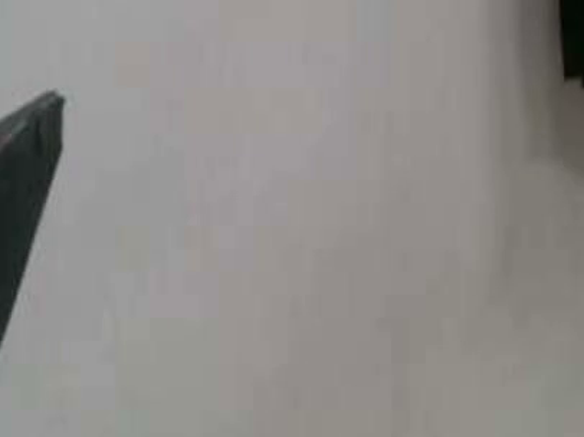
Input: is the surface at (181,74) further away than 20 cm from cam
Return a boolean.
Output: true
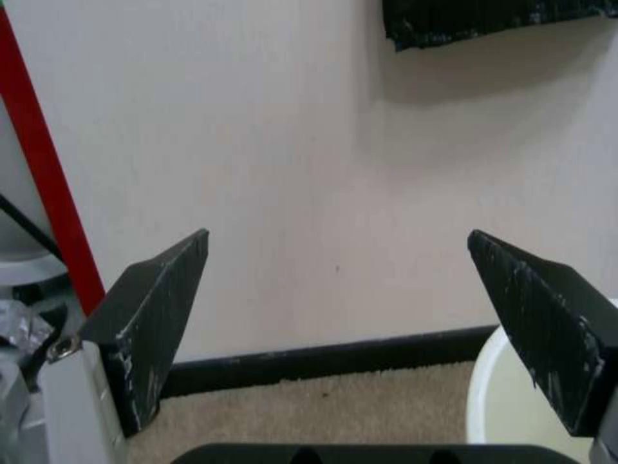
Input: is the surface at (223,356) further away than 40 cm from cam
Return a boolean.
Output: true
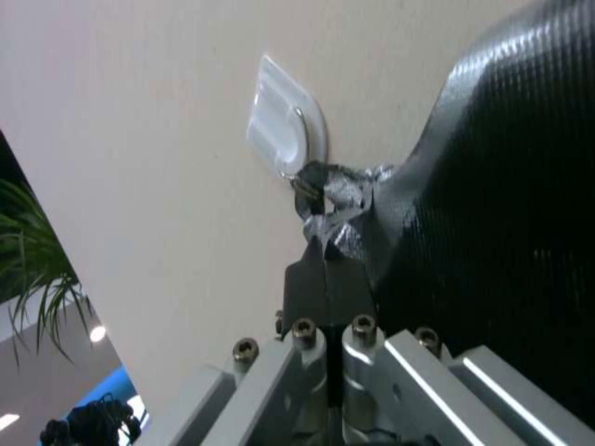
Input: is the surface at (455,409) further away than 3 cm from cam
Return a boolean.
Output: true
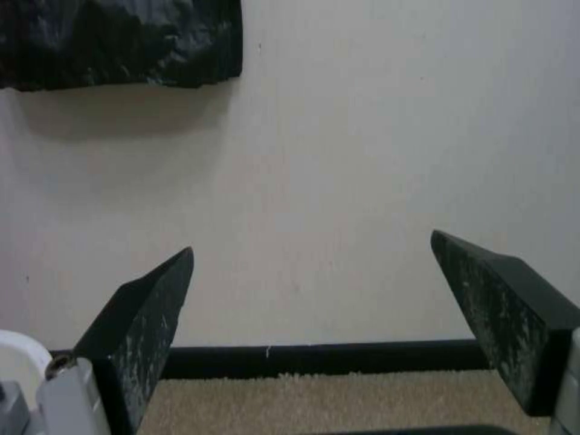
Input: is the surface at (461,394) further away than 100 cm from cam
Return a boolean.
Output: false
